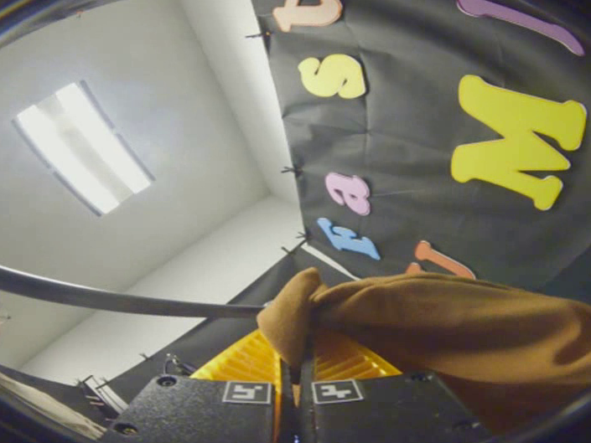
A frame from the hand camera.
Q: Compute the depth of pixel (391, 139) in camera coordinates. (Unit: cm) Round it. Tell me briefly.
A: The z-distance from the camera to pixel (391, 139) is 61cm.
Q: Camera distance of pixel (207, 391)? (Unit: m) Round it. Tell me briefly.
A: Seen from the camera, pixel (207, 391) lies at a depth of 0.06m.
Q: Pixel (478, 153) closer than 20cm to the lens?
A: No.
